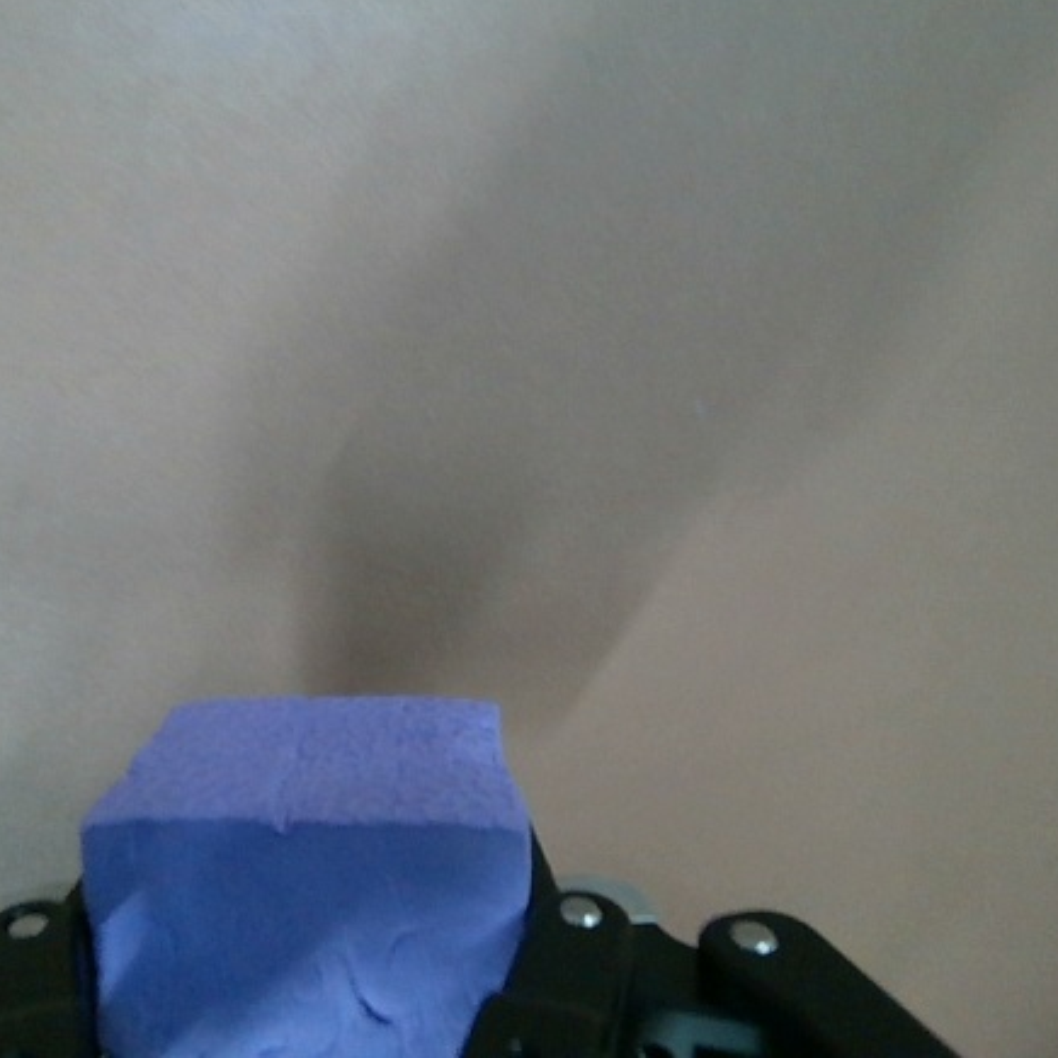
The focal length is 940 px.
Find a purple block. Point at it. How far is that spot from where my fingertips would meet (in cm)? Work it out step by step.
Where the fingertips would meet: pixel (329, 821), depth ≈ 16.4 cm
Purple block: pixel (306, 865), depth ≈ 11.1 cm
Ahead = object depth − fingertip depth = 11.1 − 16.4 = -5.3 cm
Right of the fingertips ≈ 0.1 cm
Down from the fingertips ≈ -1.4 cm
Total distance = √(ahead² + right² + down²) = √((-5.3)² + 0.1² + (-1.4)²) = 5.5 cm
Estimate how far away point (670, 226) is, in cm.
21.1
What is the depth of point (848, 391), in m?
0.225
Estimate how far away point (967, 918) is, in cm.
26.2
